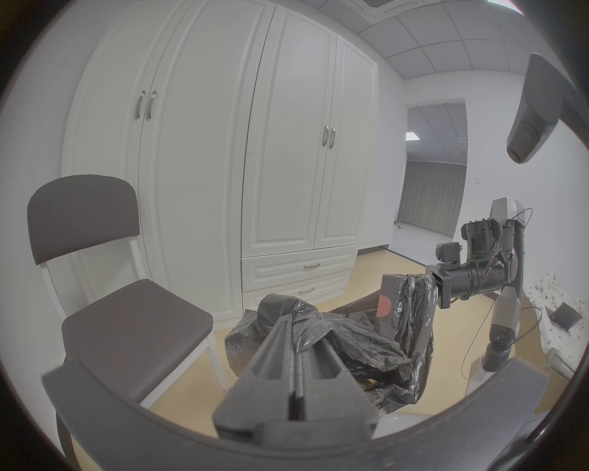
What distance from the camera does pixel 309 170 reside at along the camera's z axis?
726 mm

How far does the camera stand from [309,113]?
0.63 meters

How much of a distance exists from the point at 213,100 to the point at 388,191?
232.0 centimetres

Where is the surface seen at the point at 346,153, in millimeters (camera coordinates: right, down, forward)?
(287, -458, 796)

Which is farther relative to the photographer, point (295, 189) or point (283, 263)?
point (283, 263)

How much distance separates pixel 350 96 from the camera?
68.7 cm

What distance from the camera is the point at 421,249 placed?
2.74 meters

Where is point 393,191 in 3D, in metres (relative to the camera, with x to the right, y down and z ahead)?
(1.498, -0.672, 2.120)

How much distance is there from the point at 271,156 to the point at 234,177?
0.594 ft

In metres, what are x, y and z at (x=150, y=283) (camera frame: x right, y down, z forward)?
(-0.497, 0.164, 0.417)

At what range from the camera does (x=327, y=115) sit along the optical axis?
2.199ft

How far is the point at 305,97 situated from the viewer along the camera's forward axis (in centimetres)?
58.9

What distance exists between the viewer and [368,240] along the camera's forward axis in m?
2.10

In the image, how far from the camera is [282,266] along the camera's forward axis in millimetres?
810

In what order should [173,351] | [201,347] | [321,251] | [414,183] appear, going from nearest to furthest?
[173,351] < [201,347] < [321,251] < [414,183]

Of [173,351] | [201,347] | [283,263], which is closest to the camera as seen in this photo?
[173,351]

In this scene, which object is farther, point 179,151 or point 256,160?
point 256,160

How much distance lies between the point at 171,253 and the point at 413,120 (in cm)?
484.7

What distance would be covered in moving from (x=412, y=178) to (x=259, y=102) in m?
7.20

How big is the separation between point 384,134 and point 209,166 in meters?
2.17

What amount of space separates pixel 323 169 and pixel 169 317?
2.776ft

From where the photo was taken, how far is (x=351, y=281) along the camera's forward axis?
4.720 ft
